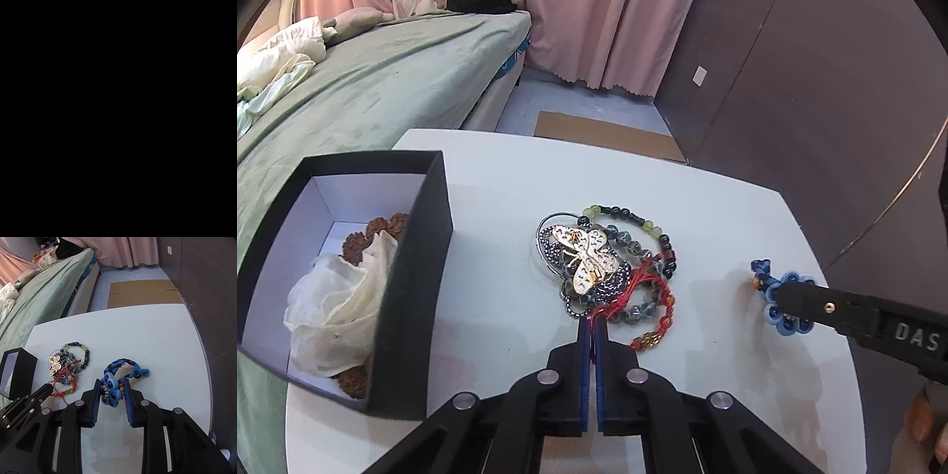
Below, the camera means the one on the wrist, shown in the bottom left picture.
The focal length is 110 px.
<question>What is the depth value of point column 92, row 335? (in metres)</question>
<answer>~0.221 metres</answer>
<question>Estimate the distance between the camera and point column 92, row 403. (in metres)</question>
<answer>~0.081 metres</answer>
<question>With point column 59, row 357 as zero, what's the depth of point column 37, row 334? (in metres)</question>
<answer>~0.075 metres</answer>
<question>depth of point column 38, row 289 relative to point column 184, row 319, how much more
(in metres)</question>
<answer>~0.316 metres</answer>
<question>Find the depth of point column 93, row 364. (in metres)</question>
<answer>~0.193 metres</answer>
